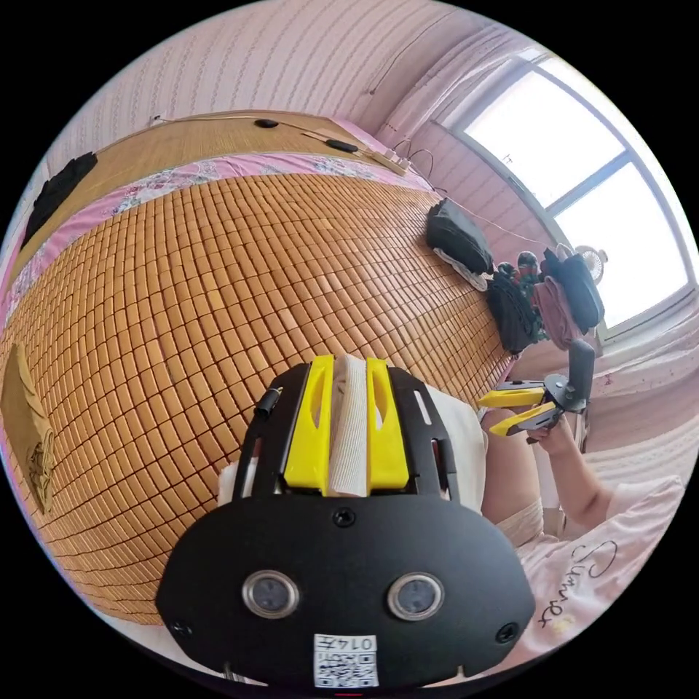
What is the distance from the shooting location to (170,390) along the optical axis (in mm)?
200

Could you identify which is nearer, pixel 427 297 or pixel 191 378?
pixel 191 378

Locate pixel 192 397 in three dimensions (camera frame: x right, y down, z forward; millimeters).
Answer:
(-207, 51, 212)

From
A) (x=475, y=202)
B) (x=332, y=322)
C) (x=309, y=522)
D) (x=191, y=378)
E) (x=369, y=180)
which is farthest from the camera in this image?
(x=475, y=202)

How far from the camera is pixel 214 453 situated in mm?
201

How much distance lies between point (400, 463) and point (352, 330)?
0.949 ft

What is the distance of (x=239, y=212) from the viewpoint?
317 millimetres

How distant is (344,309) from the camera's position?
350 millimetres

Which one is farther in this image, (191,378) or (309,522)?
(191,378)

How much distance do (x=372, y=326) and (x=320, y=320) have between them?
0.305 ft

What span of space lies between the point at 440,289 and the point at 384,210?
11.74 inches

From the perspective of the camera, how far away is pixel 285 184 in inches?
15.60

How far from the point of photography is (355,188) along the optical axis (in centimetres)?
50.8

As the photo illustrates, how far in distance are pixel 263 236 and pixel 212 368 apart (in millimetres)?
259

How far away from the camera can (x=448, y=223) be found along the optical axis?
1.575 feet

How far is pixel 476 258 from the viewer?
505 millimetres

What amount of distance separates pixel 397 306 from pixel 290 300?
0.213 meters

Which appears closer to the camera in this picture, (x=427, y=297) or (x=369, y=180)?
(x=427, y=297)

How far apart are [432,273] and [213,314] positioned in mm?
515

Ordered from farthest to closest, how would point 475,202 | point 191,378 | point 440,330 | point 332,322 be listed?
point 475,202, point 440,330, point 332,322, point 191,378

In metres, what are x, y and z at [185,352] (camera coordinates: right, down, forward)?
(-0.228, -0.007, 0.222)

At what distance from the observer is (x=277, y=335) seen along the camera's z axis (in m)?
0.291

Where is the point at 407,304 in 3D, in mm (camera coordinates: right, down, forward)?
(114, -111, 418)
